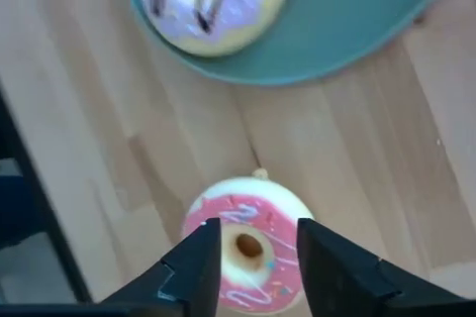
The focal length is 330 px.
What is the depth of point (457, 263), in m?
0.172
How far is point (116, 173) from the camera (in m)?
0.246
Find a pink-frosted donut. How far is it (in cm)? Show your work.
Position in the image: (259, 210)
Edges: (237, 309), (252, 177)
Size in the image = sqrt((252 - 237)**2 + (309 - 177)**2) = 133 px
Actual size ~ 8.0 cm
Depth = focal length * actual size / size in the image = 330 * 8.0 / 133 = 19.8 cm
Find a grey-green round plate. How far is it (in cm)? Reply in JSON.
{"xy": [326, 31], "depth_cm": 17.2}
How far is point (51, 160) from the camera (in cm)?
26.9
